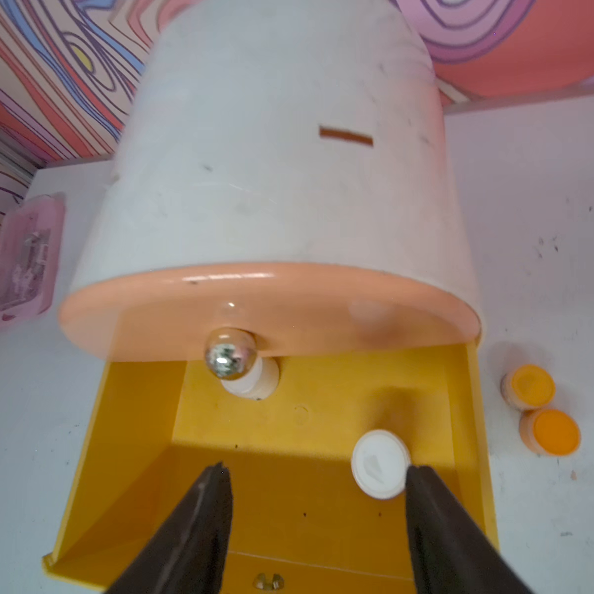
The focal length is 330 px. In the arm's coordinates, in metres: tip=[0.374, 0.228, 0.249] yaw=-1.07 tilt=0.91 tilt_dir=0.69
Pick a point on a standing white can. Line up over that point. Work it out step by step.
Standing white can: pixel (380, 465)
Spot straight below the gripper: (369, 472)
Error right in the image ~ 0.006 m
Error up in the image ~ 0.003 m
Image right, in the arm's axes = (cos(yaw), sin(yaw)) = (cos(-1.07), sin(-1.07)) = (0.480, -0.877)
Image up, in the arm's axes = (-sin(yaw), cos(yaw)) = (0.877, 0.480)
Move = error right * image right + error up * image up = 0.006 * (0.480, -0.877) + 0.003 * (0.877, 0.480) = (0.006, -0.004) m
Goal = tip + move = (0.374, 0.228) + (0.006, -0.004) = (0.380, 0.224) m
Length of the move = sqrt(0.006**2 + (-0.004)**2) = 0.007 m
Lined up to begin with (within 0.02 m)? 0.007 < 0.02, so yes
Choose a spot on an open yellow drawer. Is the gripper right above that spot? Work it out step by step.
Open yellow drawer: pixel (479, 437)
Spot straight below the gripper: (369, 472)
Error right in the image ~ 0.056 m
Error up in the image ~ 0.015 m
Image right, in the arm's axes = (cos(yaw), sin(yaw)) = (cos(-1.07), sin(-1.07)) = (0.480, -0.877)
Image up, in the arm's axes = (-sin(yaw), cos(yaw)) = (0.877, 0.480)
Move = error right * image right + error up * image up = 0.056 * (0.480, -0.877) + 0.015 * (0.877, 0.480) = (0.040, -0.042) m
Goal = tip + move = (0.374, 0.228) + (0.040, -0.042) = (0.414, 0.186) m
Length of the move = sqrt(0.040**2 + (-0.042)**2) = 0.058 m
Lined up (within 0.02 m)? 0.058 >= 0.02, so no
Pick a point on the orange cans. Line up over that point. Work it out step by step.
Orange cans: pixel (550, 432)
Spot straight below the gripper: (369, 472)
Error right in the image ~ 0.130 m
Error up in the image ~ 0.025 m
Image right, in the arm's axes = (cos(yaw), sin(yaw)) = (cos(-1.07), sin(-1.07)) = (0.480, -0.877)
Image up, in the arm's axes = (-sin(yaw), cos(yaw)) = (0.877, 0.480)
Move = error right * image right + error up * image up = 0.130 * (0.480, -0.877) + 0.025 * (0.877, 0.480) = (0.084, -0.102) m
Goal = tip + move = (0.374, 0.228) + (0.084, -0.102) = (0.458, 0.126) m
Length of the move = sqrt(0.084**2 + (-0.102)**2) = 0.132 m
Lined up to begin with (within 0.02 m)? 0.132 >= 0.02, so no
